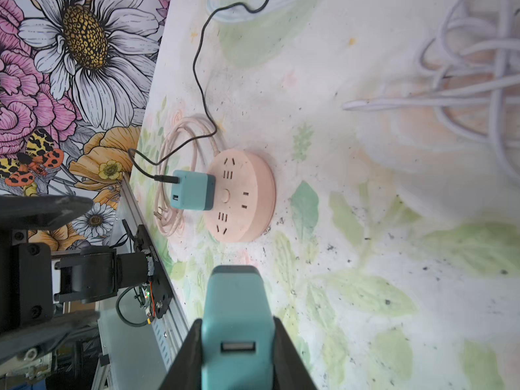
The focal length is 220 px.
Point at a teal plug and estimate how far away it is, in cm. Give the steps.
Position in the image: (194, 189)
Opposite edges: (171, 188), (214, 193)
Span in the image = √((214 − 171)² + (193 − 188)²) = 43 px
Real span ≈ 4.9 cm
Distance from the camera = focal length × real span ÷ span in the image = 220 × 4.9 ÷ 43 = 25.1 cm
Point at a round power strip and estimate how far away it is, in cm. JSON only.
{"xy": [238, 218], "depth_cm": 23.6}
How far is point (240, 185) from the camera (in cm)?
23.6
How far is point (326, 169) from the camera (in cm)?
19.6
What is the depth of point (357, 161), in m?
0.178
